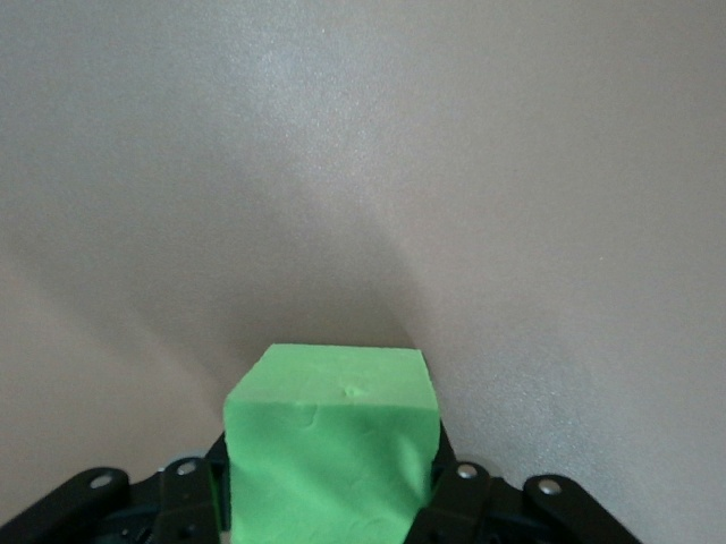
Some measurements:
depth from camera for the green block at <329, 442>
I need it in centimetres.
11.6
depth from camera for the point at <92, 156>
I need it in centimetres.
17.5
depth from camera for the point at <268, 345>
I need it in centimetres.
18.1
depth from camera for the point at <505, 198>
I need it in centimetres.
17.2
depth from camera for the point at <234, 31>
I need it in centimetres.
16.9
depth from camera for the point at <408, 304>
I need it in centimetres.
17.8
